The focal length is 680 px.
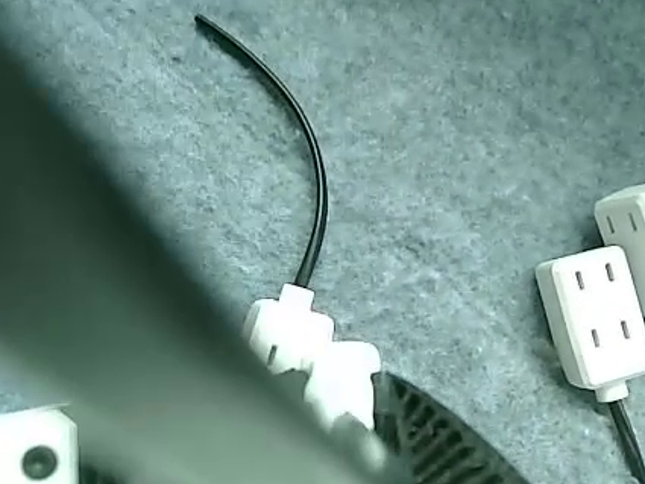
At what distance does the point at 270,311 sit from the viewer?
9.27 inches

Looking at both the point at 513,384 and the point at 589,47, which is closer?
the point at 513,384

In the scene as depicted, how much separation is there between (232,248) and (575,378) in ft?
0.451

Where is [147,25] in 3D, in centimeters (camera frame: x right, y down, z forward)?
(-6.7, -8.4, 27.4)

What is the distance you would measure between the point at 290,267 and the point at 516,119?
110 mm

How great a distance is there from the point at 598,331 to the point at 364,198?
0.330 feet

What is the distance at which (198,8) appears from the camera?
0.276 m

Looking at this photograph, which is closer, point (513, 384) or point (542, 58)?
point (513, 384)

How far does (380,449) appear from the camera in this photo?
0.359 ft

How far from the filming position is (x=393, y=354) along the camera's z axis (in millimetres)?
257

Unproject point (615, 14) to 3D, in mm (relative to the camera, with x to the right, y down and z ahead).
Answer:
(125, -97, 285)

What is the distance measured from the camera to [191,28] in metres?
0.275

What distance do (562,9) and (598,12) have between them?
1.6 centimetres

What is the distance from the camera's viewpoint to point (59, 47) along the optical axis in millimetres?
271

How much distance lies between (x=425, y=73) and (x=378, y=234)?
0.228ft

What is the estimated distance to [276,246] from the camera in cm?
26.2

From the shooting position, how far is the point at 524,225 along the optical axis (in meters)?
0.267

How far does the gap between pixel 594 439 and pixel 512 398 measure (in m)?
0.035

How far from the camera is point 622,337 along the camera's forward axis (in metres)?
0.242

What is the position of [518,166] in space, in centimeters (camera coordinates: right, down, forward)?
(7.9, -3.1, 27.1)
